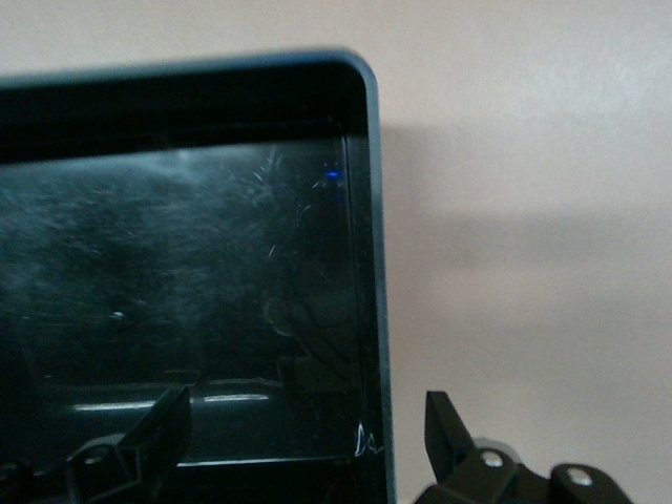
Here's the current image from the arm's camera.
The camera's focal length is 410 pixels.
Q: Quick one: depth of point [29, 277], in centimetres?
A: 25.0
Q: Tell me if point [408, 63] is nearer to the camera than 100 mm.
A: no
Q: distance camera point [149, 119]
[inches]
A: 8.2
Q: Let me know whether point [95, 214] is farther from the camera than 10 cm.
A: yes
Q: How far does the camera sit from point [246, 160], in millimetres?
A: 235
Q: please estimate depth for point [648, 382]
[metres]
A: 0.262
